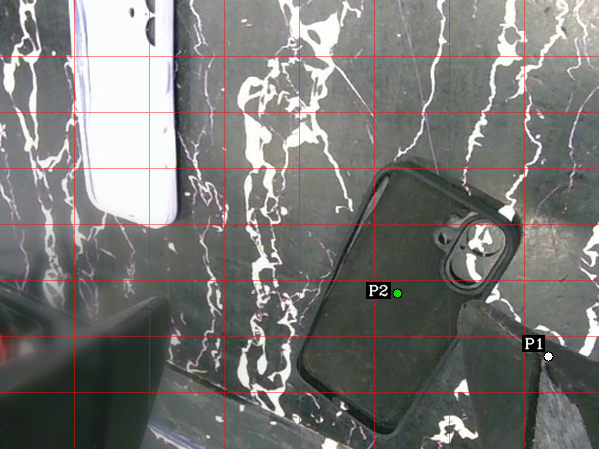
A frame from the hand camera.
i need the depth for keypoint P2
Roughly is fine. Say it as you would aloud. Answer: two hundred sixty-seven millimetres
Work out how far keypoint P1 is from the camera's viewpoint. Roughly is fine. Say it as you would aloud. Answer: ninety-three millimetres
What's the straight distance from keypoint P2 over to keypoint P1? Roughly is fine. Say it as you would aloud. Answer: one hundred seventy-four millimetres
